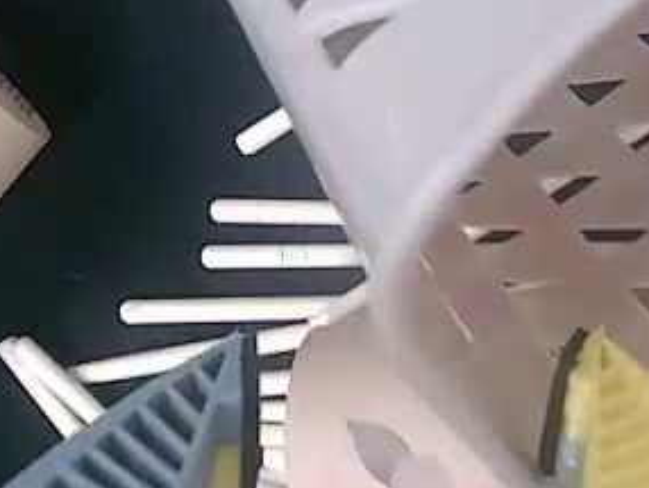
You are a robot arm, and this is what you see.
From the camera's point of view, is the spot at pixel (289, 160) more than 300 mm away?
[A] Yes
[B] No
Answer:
[B]
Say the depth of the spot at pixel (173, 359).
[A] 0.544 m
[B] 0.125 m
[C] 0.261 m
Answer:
[C]
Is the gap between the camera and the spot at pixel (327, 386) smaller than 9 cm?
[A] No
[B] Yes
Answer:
[A]
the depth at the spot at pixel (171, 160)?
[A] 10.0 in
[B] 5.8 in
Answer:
[A]
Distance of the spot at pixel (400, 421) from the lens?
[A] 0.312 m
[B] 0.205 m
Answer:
[B]
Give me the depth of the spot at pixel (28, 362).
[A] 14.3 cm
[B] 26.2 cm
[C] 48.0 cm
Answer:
[B]
